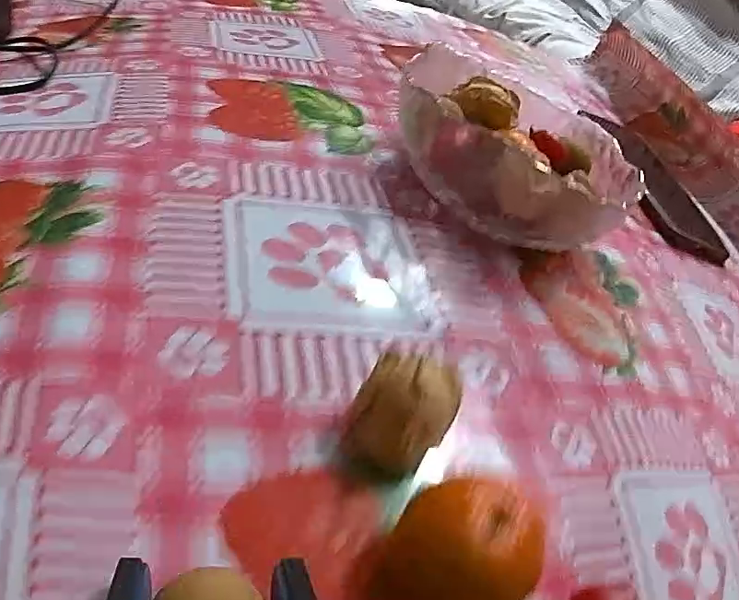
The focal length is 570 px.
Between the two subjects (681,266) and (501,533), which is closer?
(501,533)

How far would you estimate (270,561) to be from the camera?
12.3 cm

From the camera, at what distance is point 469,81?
27.4 centimetres

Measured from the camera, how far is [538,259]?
0.849 feet

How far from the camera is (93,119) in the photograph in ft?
0.781

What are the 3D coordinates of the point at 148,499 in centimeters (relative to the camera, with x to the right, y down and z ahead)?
(-5.3, 4.8, 12.3)

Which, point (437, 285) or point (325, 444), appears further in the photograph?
point (437, 285)

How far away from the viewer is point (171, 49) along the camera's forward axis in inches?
12.61

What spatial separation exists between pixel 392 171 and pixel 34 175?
16.0cm

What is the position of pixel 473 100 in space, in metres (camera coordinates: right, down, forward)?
(0.055, -0.099, 0.267)

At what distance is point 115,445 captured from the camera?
130 mm

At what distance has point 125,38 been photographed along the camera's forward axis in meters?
0.326

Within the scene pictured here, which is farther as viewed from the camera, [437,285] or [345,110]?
[345,110]

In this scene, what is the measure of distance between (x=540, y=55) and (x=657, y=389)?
1.563 feet

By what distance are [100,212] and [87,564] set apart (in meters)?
0.132

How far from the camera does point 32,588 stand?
0.098 meters

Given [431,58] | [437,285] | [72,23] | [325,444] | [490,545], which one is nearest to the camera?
[490,545]

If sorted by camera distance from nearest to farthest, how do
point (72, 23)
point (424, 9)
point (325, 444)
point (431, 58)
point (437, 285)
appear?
point (325, 444), point (437, 285), point (431, 58), point (72, 23), point (424, 9)

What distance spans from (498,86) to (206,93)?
0.487 feet

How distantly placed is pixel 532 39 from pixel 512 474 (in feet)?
4.767

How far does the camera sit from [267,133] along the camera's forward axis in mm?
264

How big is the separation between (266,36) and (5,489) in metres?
0.355

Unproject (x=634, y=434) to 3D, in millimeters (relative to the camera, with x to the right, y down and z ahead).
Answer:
(106, 44, 200)
